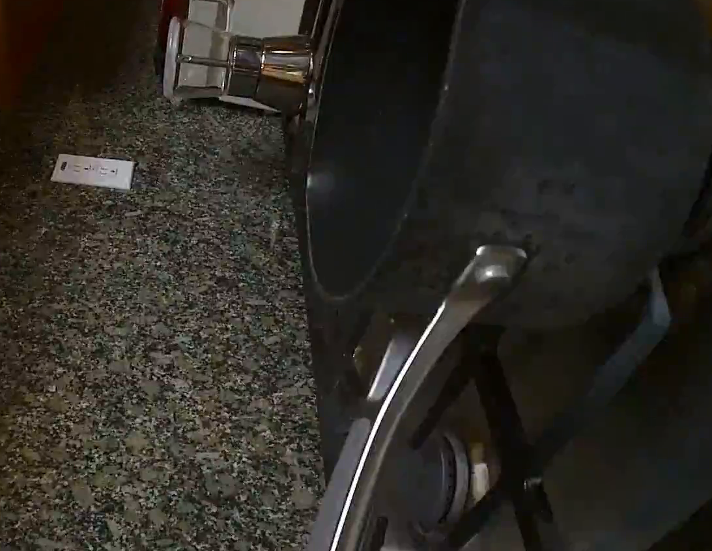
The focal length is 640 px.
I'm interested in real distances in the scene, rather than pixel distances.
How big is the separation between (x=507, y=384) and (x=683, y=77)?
16.6 cm

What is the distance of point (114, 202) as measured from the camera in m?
0.83

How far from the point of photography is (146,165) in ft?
3.04

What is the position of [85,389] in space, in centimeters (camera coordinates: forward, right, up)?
(59.2, -26.2, -10.9)

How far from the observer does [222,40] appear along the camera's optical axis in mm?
938

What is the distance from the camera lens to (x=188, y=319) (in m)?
0.71

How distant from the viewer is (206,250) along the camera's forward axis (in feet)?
2.67

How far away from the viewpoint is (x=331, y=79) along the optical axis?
30.6 cm

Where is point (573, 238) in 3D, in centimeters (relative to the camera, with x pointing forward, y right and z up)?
(20.9, 6.5, 1.1)

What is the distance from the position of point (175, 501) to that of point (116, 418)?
4.23 inches

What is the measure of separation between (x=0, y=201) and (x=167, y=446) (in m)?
0.44

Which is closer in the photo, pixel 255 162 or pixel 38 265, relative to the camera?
pixel 38 265

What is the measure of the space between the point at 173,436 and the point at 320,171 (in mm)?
375

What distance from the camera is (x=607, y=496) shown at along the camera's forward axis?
0.25 m

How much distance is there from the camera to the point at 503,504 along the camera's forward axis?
0.967ft

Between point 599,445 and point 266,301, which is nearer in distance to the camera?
point 599,445

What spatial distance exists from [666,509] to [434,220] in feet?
0.43

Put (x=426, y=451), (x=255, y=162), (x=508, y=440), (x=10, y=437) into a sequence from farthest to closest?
(x=255, y=162) > (x=10, y=437) > (x=426, y=451) > (x=508, y=440)

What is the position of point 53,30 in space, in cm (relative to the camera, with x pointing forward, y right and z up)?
(119.6, -57.0, 50.6)

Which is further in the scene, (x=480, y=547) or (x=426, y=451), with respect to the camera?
(x=426, y=451)

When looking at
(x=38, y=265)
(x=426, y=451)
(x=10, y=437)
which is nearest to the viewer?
(x=426, y=451)

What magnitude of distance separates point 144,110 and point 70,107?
0.404 feet

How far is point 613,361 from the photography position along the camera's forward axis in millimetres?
244
